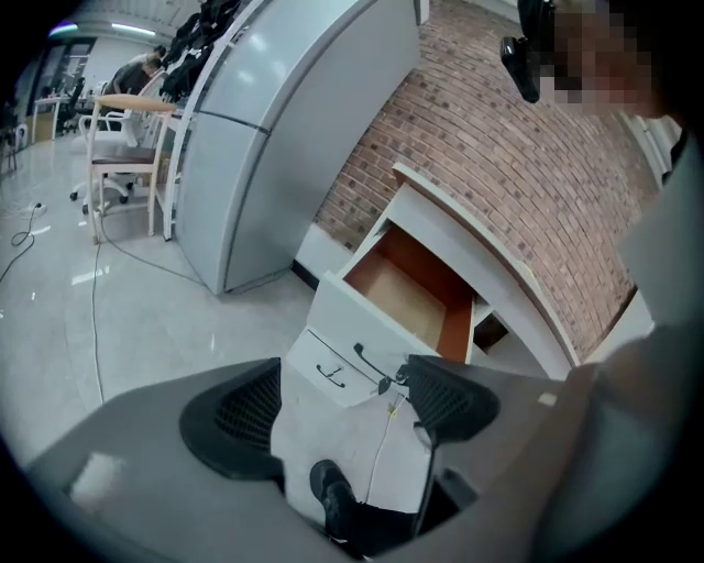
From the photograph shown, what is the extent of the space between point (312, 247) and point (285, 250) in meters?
0.182

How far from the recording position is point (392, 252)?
0.444 m

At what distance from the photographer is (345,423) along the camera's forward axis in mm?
535

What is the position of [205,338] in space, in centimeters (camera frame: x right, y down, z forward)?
(-54.5, 23.2, 49.6)

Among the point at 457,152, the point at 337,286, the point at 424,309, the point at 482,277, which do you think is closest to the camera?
the point at 337,286

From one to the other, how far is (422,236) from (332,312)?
0.767 ft

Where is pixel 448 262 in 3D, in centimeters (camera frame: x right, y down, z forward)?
(20.5, -3.1, 31.0)

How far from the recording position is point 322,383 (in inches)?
21.76

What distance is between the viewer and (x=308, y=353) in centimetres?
51.4

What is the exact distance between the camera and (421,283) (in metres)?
0.453

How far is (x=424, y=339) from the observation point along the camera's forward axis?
1.209 ft

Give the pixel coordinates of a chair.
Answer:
(121, 142)

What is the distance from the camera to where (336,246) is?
0.990 m

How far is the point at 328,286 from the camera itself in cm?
19.6

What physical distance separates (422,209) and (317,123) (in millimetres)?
498

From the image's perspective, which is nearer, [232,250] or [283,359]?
[232,250]

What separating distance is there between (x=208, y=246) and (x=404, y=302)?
2.347ft

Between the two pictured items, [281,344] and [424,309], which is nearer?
[424,309]

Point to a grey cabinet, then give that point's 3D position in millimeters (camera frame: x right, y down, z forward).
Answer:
[275,142], at (-217, -404, 391)
